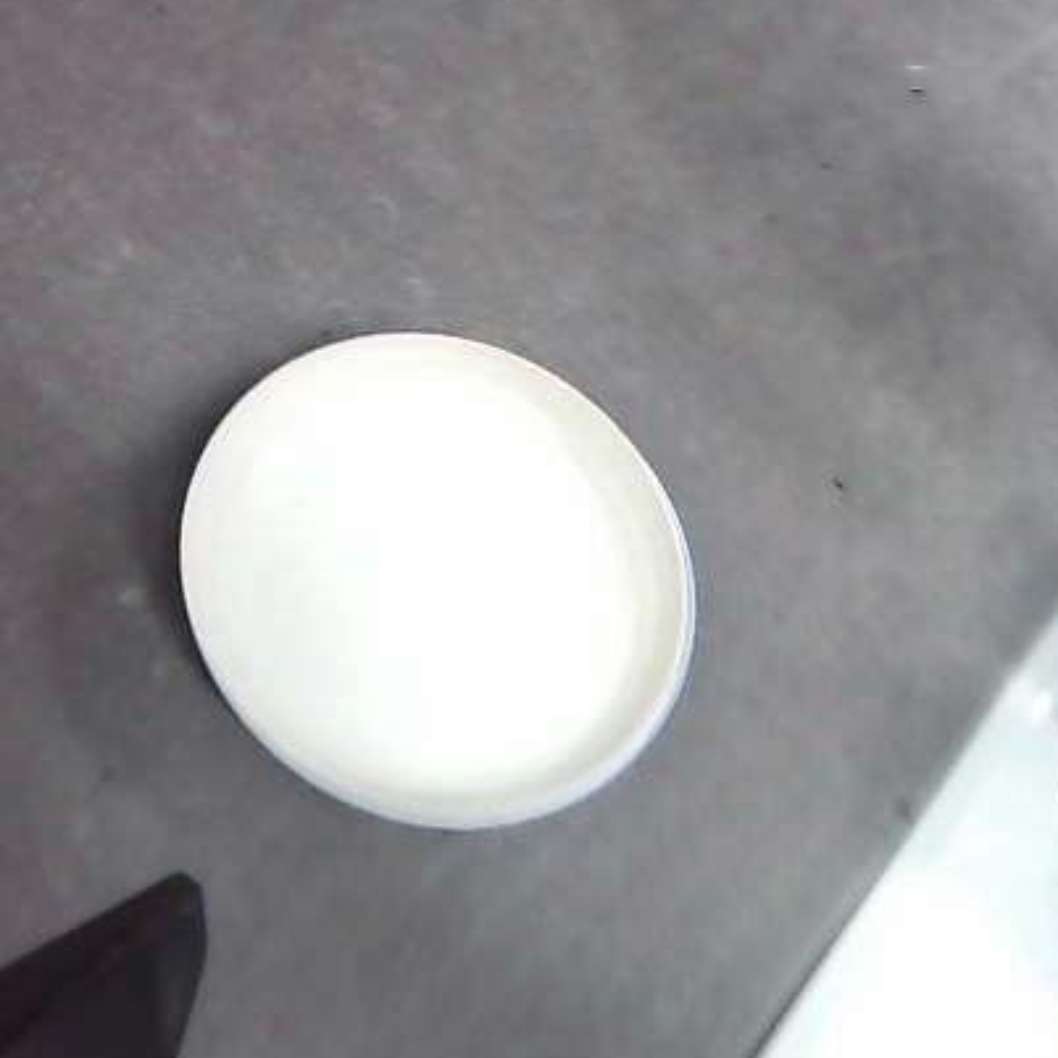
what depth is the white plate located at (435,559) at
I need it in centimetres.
Its depth is about 49.4 centimetres.
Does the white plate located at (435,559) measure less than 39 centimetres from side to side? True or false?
true
